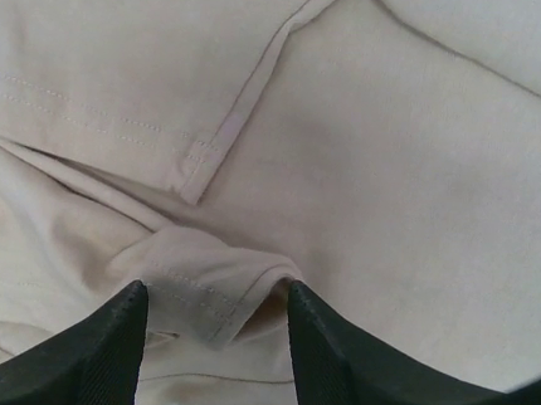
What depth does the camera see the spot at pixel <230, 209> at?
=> 0.193m
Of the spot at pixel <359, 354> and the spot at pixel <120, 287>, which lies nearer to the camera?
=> the spot at pixel <359, 354>
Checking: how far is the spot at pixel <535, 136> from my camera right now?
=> 0.176m
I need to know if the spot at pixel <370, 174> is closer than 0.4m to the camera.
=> yes
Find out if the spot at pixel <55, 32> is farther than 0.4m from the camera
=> no
